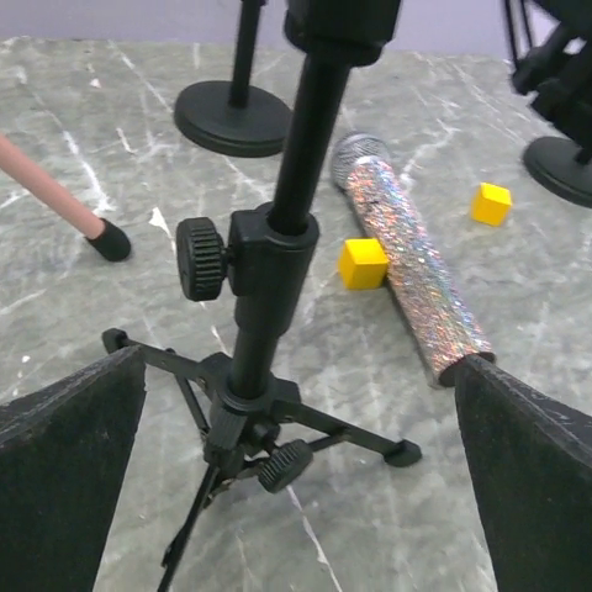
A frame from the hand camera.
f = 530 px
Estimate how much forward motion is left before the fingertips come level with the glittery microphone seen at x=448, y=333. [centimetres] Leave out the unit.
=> 10.6
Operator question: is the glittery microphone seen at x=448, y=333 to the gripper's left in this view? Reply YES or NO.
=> NO
